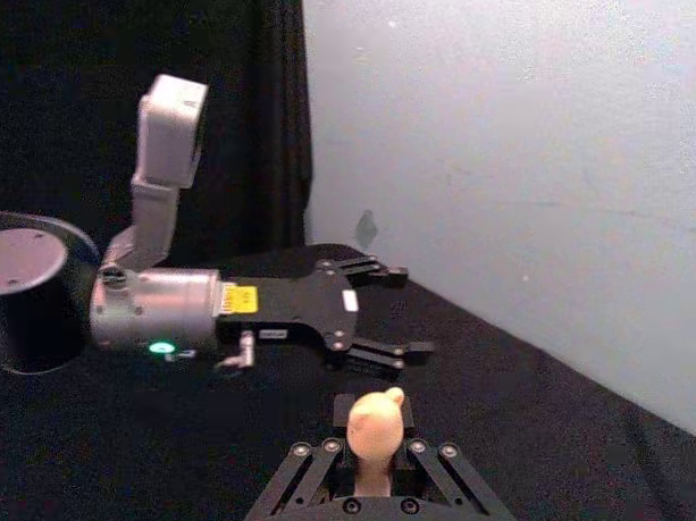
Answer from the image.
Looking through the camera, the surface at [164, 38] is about 30 in away.
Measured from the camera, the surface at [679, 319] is 16 in away.
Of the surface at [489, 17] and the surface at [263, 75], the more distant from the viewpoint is the surface at [263, 75].
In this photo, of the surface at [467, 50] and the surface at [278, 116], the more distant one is the surface at [278, 116].
